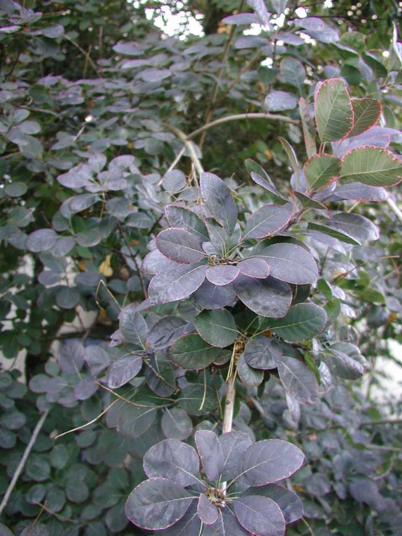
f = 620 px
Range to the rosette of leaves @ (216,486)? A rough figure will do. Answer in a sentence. The rosette of leaves @ (216,486) sits about 533 mm away.
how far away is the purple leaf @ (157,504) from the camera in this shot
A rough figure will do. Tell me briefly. About 503 mm from the camera.
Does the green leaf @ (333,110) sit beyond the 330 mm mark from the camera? yes
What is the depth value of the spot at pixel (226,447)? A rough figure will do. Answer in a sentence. I'd estimate 545 mm.
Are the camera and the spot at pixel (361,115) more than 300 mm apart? yes
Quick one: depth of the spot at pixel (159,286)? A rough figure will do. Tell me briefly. Estimated at 538 mm.
